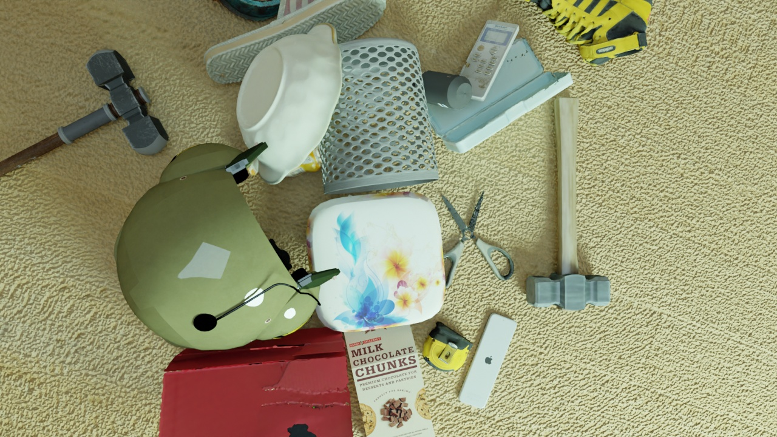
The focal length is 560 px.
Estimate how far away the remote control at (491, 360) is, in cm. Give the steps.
Edges: (504, 316), (470, 405)
Physical size across the view ≈ 14.8 cm
Apparent size = √((504 - 470)² + (405 - 316)²) = 95 px
Distance from the camera = focal length × physical size / apparent size = 560 × 14.8 / 95 = 87.2 cm
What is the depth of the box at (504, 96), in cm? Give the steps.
Edges: (452, 151), (566, 71)
Physical size across the view ≈ 20.4 cm
Apparent size = √((566 - 452)² + (151 - 71)²) = 139 px
Distance from the camera = focal length × physical size / apparent size = 560 × 20.4 / 139 = 82.2 cm
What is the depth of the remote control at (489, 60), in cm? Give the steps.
Edges: (509, 22), (471, 98)
Physical size across the view ≈ 12.3 cm
Apparent size = √((509 - 471)² + (98 - 22)²) = 85 px
Distance from the camera = focal length × physical size / apparent size = 560 × 12.3 / 85 = 81.0 cm
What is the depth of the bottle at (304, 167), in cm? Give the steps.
Edges: (248, 174), (320, 158)
Physical size across the view ≈ 10.4 cm
Apparent size = √((320 - 248)² + (174 - 158)²) = 74 px
Distance from the camera = focal length × physical size / apparent size = 560 × 10.4 / 74 = 78.7 cm
